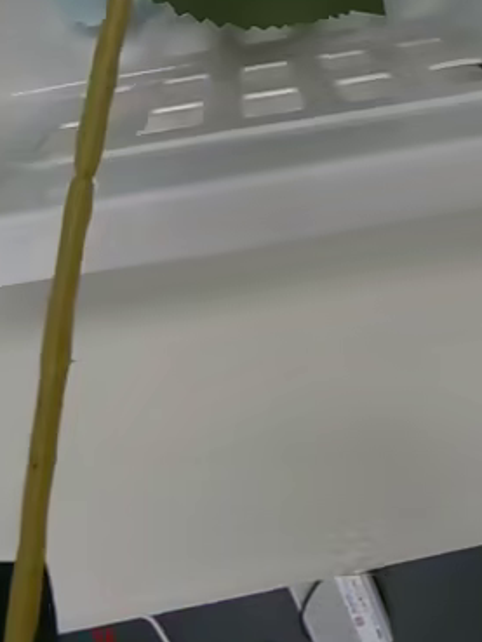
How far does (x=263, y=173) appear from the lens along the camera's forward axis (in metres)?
0.129

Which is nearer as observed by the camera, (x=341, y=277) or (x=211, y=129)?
(x=211, y=129)

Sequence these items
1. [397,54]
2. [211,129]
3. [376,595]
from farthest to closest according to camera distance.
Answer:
[376,595], [397,54], [211,129]

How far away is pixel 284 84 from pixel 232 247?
0.079m

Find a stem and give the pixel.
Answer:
[58,345]

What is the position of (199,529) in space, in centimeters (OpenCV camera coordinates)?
(-1.8, 9.4, 32.4)

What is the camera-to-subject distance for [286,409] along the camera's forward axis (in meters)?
0.295

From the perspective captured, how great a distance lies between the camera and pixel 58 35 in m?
0.225

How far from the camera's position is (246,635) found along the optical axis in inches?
55.59

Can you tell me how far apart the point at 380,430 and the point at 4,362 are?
15.9cm

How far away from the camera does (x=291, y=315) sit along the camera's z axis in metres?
0.275

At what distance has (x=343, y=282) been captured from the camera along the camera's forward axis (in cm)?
26.9

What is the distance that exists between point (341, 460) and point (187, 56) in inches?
7.19

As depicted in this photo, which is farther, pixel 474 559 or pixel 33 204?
pixel 474 559

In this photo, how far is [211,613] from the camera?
138.7 centimetres

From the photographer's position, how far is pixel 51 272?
5.41 inches

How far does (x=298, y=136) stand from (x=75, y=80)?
4.71 inches

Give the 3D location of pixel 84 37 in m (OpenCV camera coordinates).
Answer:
(-0.053, -0.096, 0.225)
